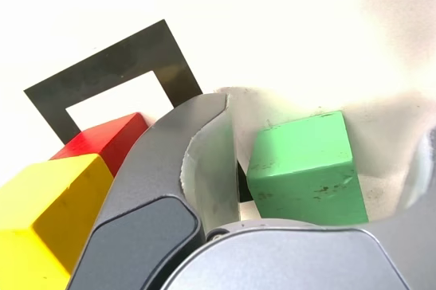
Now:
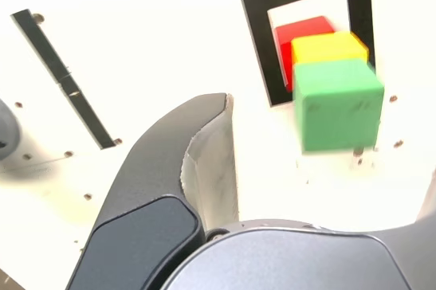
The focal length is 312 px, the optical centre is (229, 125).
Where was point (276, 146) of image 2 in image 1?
hidden
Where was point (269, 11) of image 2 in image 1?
[67, 109]
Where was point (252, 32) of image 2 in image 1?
[59, 137]
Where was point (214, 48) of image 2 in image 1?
[26, 157]
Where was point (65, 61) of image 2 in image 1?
out of view
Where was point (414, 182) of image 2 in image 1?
out of view
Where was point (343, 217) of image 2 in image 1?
out of view
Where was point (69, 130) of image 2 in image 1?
out of view
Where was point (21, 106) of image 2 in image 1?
out of view
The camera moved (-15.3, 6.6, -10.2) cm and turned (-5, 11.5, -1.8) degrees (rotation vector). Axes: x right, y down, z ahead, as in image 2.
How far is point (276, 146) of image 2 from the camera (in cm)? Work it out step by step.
Same point in image 1: hidden, so can't triangulate
Estimated depth ≈ 32.5 cm
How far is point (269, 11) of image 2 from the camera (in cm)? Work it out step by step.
Same point in image 1: (67, 109)
Lens distortion: small
With the camera's turn undone = (67, 109) rotated by (5, -11.5, 1.8) degrees = (-24, 70)
Parallax in x = -24 − 269 = -293 px
Pixels from centre = -24 − 229 = -253 px
Depth = (focal length × move right − pixels from centre × move ahead) ÷ parallax = (312 × (-15.3) − (-253) × (-10.2)) ÷ (-293) = (-4773.6 − 2580.6) ÷ (-293) = -7354.2 ÷ (-293) = 25.1 cm
